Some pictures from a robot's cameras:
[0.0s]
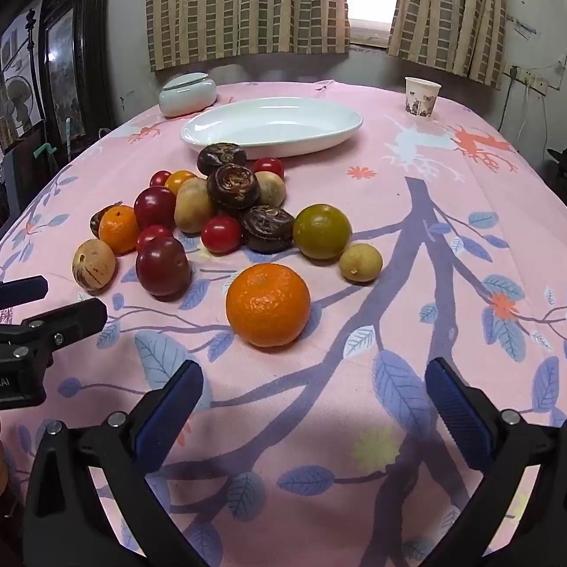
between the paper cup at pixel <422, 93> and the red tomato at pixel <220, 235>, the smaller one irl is the red tomato.
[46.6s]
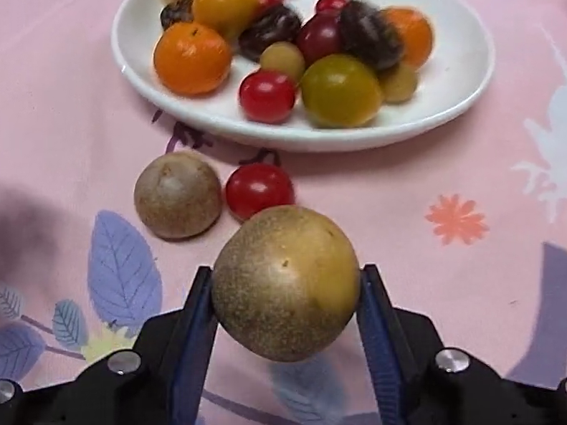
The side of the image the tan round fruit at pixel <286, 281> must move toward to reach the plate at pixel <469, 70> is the right.
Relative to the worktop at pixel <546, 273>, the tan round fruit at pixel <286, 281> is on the left in the image.
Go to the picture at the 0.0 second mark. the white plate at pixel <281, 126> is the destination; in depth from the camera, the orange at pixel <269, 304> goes farther
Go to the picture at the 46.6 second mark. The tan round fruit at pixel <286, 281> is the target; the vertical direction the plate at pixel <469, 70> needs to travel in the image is down.
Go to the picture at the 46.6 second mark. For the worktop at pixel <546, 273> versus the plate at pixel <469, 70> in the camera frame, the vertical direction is down.
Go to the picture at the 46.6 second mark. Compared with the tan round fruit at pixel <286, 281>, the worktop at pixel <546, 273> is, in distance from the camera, farther.
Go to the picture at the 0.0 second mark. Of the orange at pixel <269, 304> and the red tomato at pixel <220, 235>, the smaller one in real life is the red tomato.
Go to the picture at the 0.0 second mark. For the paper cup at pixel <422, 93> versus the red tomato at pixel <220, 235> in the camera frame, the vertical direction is up.
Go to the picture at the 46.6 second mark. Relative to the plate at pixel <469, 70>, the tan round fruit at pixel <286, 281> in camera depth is closer.
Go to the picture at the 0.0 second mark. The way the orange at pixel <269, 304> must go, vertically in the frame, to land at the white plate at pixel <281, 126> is up.
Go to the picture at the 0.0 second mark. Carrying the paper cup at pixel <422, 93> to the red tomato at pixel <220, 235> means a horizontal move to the left in the frame.
